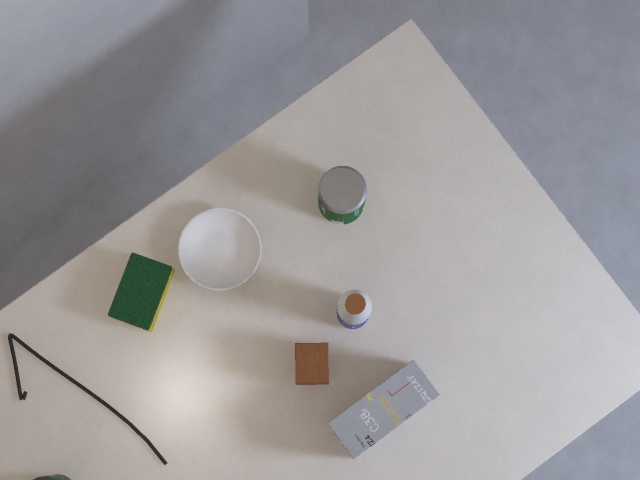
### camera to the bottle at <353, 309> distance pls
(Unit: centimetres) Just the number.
185

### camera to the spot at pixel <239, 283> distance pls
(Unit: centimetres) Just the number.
199

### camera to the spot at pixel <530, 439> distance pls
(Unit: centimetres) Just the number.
198

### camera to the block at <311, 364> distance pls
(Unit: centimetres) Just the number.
193

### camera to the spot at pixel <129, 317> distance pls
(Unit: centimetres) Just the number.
197

